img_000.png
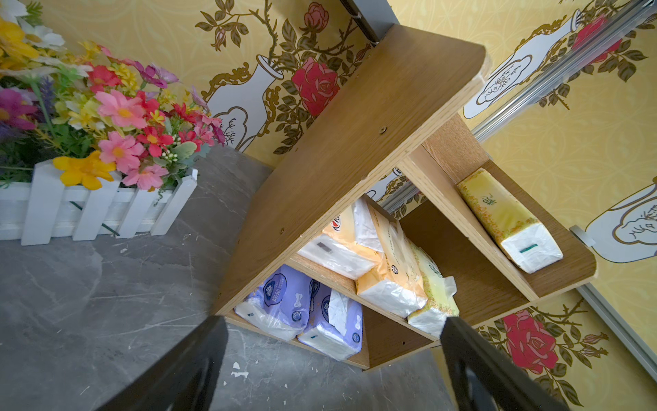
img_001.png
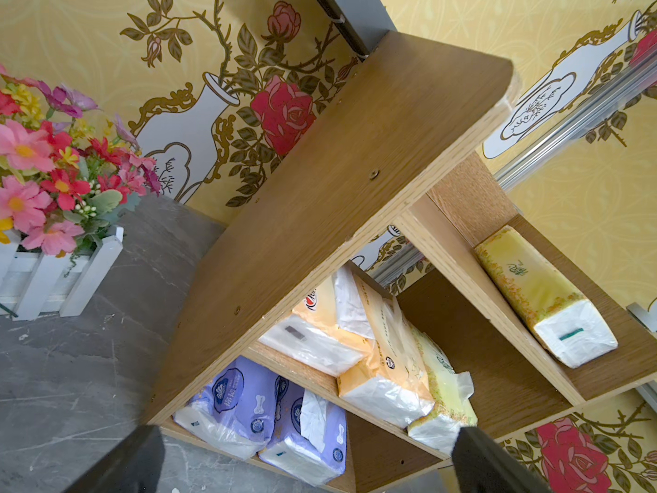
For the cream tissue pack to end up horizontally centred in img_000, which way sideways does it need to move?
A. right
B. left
B

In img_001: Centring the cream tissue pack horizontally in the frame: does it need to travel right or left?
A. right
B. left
B

